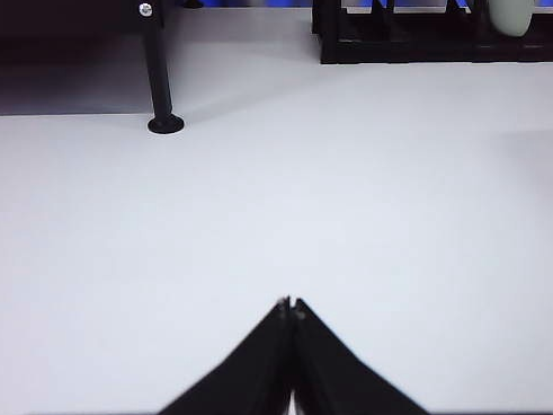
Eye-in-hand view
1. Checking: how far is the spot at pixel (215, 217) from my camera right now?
about 13.0 inches
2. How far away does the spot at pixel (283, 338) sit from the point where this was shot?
about 4.2 inches
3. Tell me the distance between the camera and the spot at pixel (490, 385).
about 9.0 inches
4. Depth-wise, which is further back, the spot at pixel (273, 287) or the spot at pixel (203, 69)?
the spot at pixel (203, 69)
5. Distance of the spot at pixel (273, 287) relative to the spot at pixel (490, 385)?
about 4.6 inches
